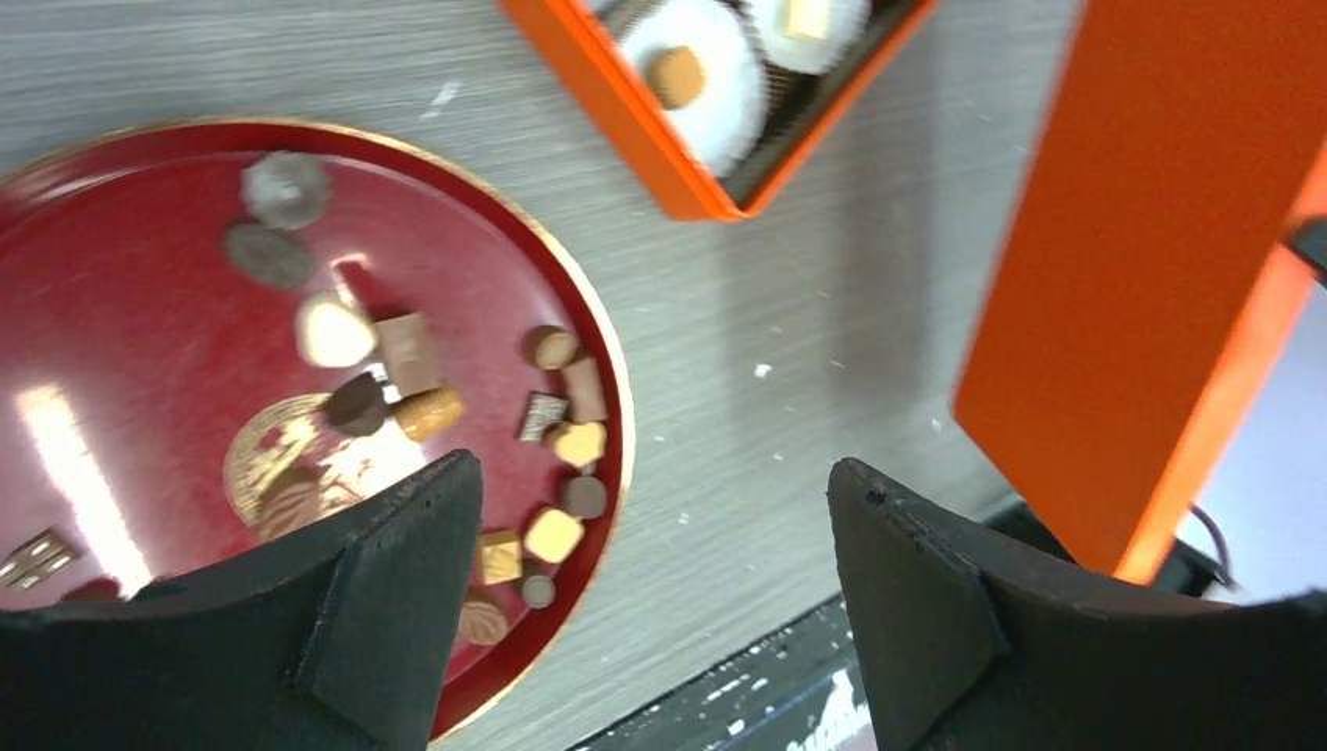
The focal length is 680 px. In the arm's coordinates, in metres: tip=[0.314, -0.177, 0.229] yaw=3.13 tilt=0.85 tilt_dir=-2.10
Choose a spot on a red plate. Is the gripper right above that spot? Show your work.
Red plate: pixel (158, 387)
Going straight down, the gripper lands at: (444, 357)
Gap right in the picture ≈ -0.115 m
Gap up in the picture ≈ -0.005 m
Picture right, in the arm's axes = (cos(yaw), sin(yaw)) = (cos(3.13), sin(3.13)) = (-1.000, 0.012)
Picture up, in the arm's axes = (-sin(yaw), cos(yaw)) = (-0.012, -1.000)
Move = gap right × picture right + gap up × picture up = -0.115 × (-1.000, 0.012) + (-0.005) × (-0.012, -1.000) = (0.115, 0.004) m
New position = tip + move = (0.314, -0.177) + (0.115, 0.004) = (0.429, -0.173) m
Distance to move = √(0.115² + 0.004²) = 0.115 m
Lined up (within 0.02 m)? 0.115 ≥ 0.02, so no
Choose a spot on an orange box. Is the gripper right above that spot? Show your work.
Orange box: pixel (564, 30)
Going straight down, the gripper lands at: (444, 357)
Gap right in the picture ≈ 0.047 m
Gap up in the picture ≈ 0.146 m
Picture right, in the arm's axes = (cos(yaw), sin(yaw)) = (cos(3.13), sin(3.13)) = (-1.000, 0.012)
Picture up, in the arm's axes = (-sin(yaw), cos(yaw)) = (-0.012, -1.000)
Move = gap right × picture right + gap up × picture up = 0.047 × (-1.000, 0.012) + 0.146 × (-0.012, -1.000) = (-0.049, -0.145) m
New position = tip + move = (0.314, -0.177) + (-0.049, -0.145) = (0.265, -0.322) m
Distance to move = √((-0.049)² + (-0.145)²) = 0.153 m
Lined up (within 0.02 m)? 0.153 ≥ 0.02, so no
